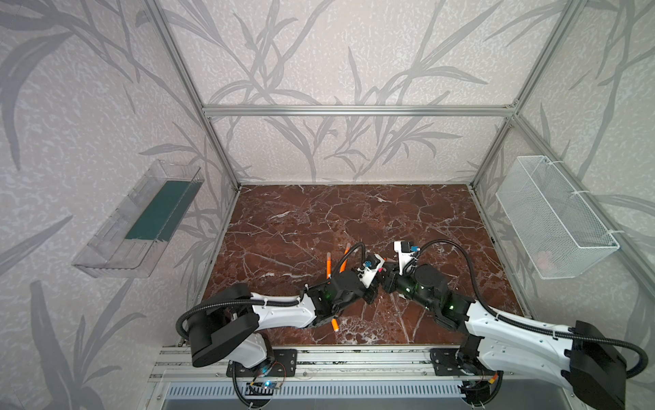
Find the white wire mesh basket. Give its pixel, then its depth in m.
(563, 239), 0.635 m
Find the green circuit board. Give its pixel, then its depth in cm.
(268, 384), 71.8 cm
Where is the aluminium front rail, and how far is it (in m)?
(315, 365), 0.761 m
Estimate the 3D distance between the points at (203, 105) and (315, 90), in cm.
42.8
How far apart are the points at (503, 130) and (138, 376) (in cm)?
148.5
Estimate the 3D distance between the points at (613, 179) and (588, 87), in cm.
27.2
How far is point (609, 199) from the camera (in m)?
0.65
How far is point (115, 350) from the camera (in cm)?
62.6
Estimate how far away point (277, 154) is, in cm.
115.0
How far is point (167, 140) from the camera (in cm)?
81.0
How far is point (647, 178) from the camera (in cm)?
56.9
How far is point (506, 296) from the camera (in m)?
0.89
